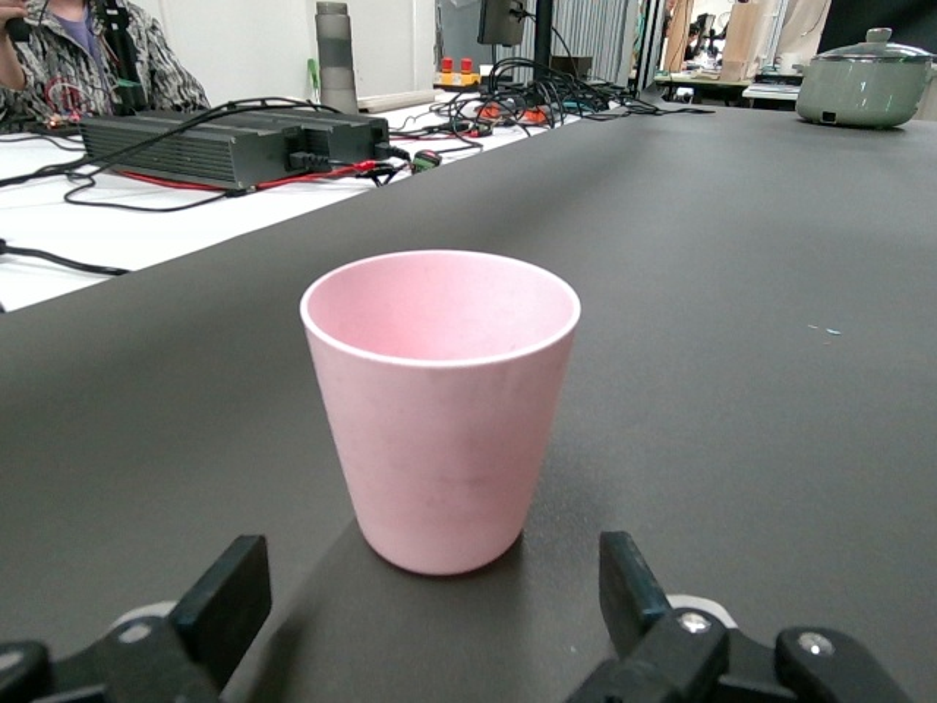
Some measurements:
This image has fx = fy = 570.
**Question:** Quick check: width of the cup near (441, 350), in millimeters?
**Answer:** 64 millimeters

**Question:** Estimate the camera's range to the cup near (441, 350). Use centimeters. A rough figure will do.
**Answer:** 19 centimeters

